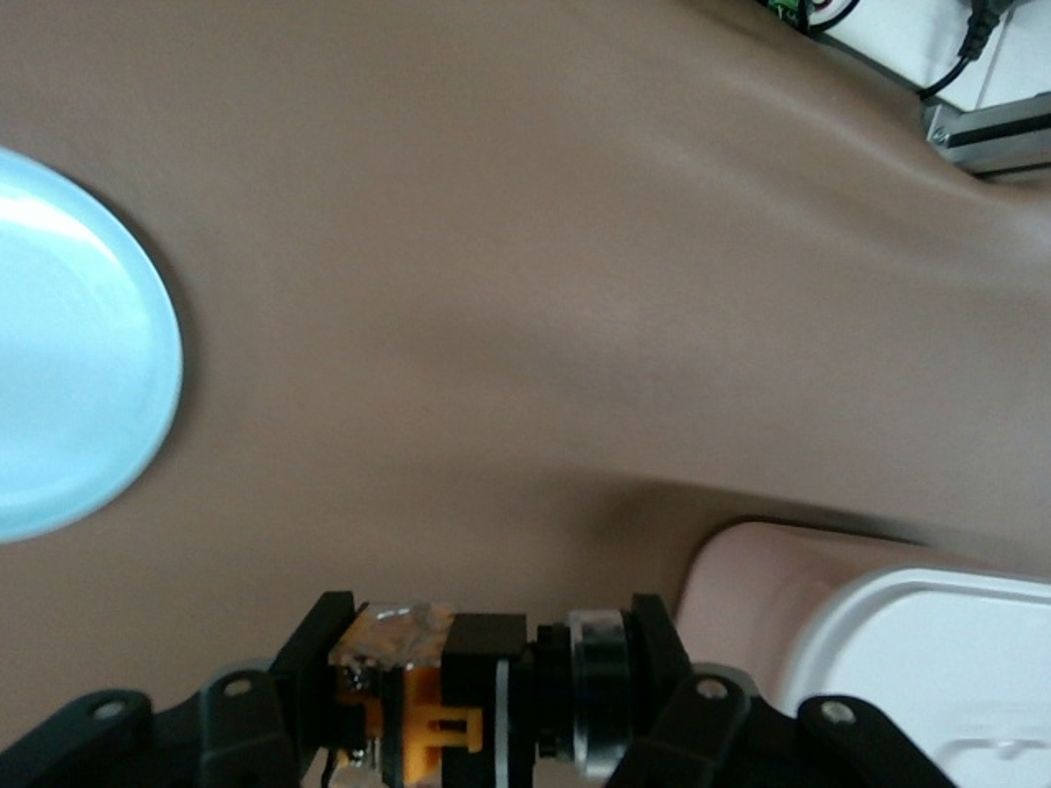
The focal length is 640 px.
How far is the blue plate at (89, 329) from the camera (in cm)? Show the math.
Real size ≈ 15.4 cm
Opposite edges: (91, 197), (91, 511)
Size in pixels = 511 − 197 = 314 px
Distance from the camera = focal length × real size ÷ size in pixels = 640 × 15.4 ÷ 314 = 31.4 cm
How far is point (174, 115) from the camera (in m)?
0.312
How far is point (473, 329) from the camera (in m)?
0.378
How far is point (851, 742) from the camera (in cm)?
9.6
